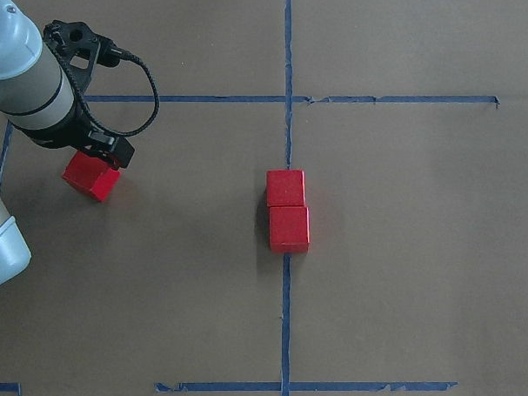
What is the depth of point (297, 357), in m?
0.77
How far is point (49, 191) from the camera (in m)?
0.85
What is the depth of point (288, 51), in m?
0.93
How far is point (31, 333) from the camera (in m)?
0.78
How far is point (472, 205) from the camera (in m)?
0.84
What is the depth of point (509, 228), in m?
0.83
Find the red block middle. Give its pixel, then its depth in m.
(284, 186), 0.794 m
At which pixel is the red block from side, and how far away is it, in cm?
(289, 225), 77.9 cm
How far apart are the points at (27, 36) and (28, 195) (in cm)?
38.2
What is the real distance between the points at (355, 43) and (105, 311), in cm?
52.5
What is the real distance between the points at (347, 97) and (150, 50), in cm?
30.8
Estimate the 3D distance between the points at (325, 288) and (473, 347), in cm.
20.1
